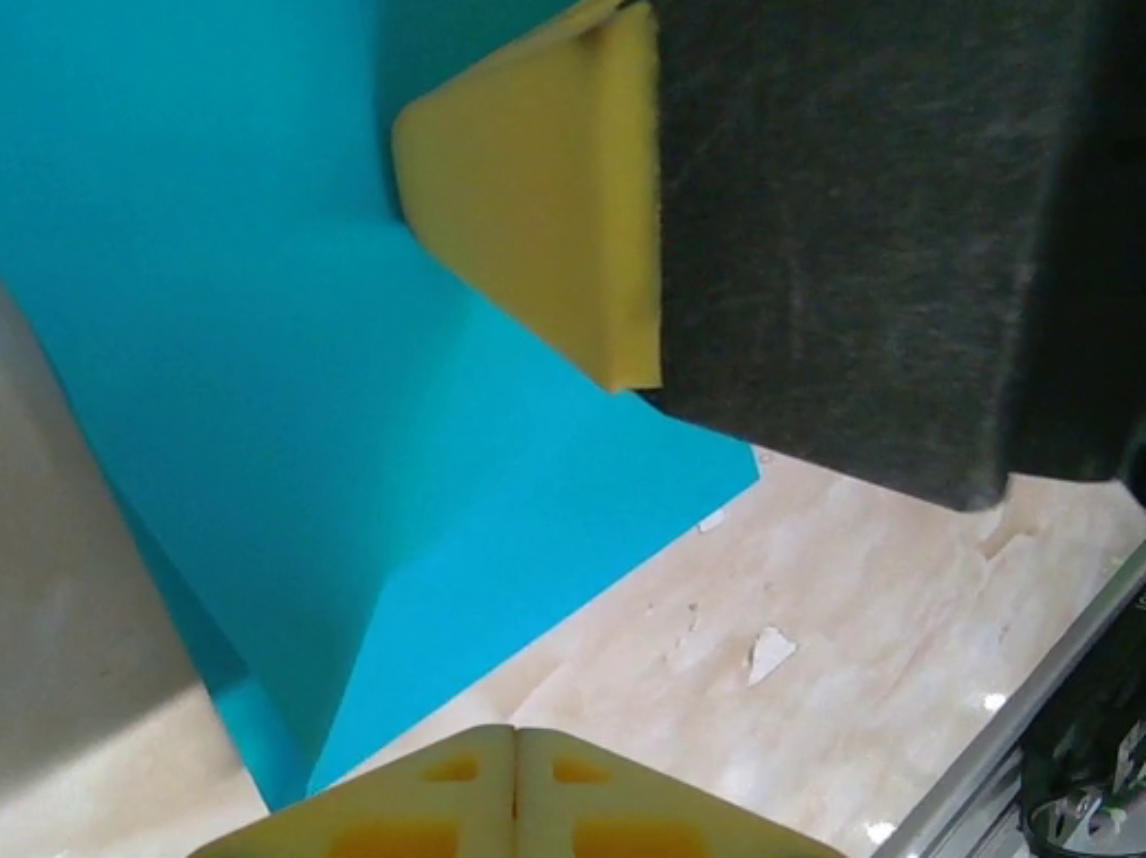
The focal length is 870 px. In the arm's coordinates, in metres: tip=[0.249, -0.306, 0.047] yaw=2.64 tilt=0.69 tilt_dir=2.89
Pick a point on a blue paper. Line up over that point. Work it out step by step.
Blue paper: at (374, 488)
Where the gripper would land: (372, 656)
Gap right in the picture ≈ 0.000 m
Gap up in the picture ≈ 0.024 m
Picture right, in the arm's axes = (cos(yaw), sin(yaw)) = (cos(2.64), sin(2.64)) = (-0.877, 0.481)
Picture up, in the arm's axes = (-sin(yaw), cos(yaw)) = (-0.481, -0.877)
Move = gap right × picture right + gap up × picture up = 0.000 × (-0.877, 0.481) + 0.024 × (-0.481, -0.877) = (-0.012, -0.021) m
Target = tip + move = (0.249, -0.306) + (-0.012, -0.021) = (0.237, -0.327) m
Distance to move = √((-0.012)² + (-0.021)²) = 0.024 m
Already lined up (within 0.02 m)? 0.024 ≥ 0.02, so no
